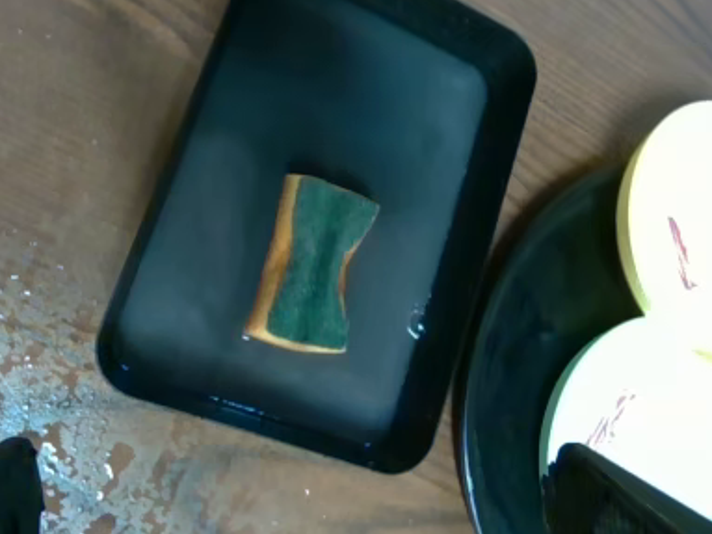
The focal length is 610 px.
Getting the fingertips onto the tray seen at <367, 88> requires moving four centimetres right, zero centimetres up and thirty-one centimetres forward.
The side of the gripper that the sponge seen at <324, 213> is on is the right.
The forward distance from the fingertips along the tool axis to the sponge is twenty-three centimetres.
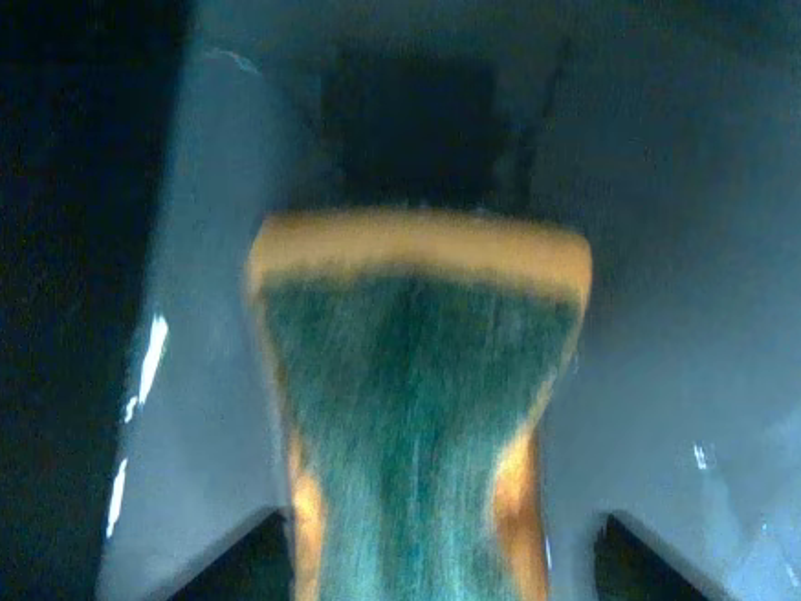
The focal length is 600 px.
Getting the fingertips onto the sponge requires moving zero centimetres left, four centimetres up and one centimetre forward.
